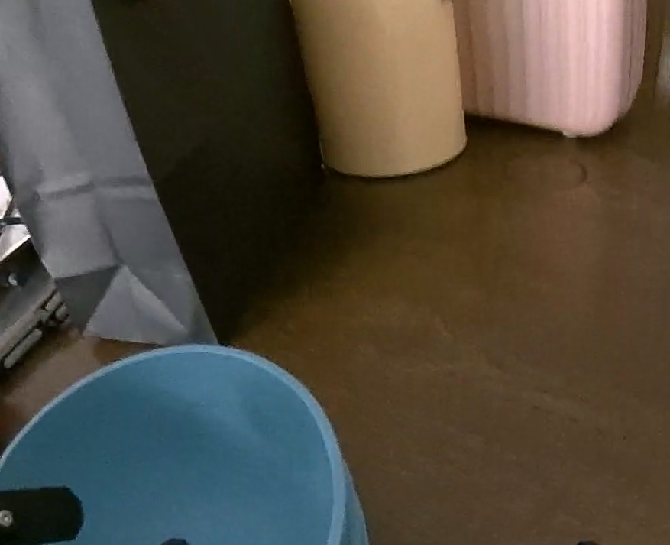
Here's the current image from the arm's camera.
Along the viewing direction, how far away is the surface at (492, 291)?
14.6 in
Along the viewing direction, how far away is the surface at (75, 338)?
17.0 in
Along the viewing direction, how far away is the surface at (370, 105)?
18.9 in
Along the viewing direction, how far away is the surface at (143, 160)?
11.4 in
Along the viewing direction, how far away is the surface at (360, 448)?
11.5 in
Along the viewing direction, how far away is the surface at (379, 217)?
18.5 in
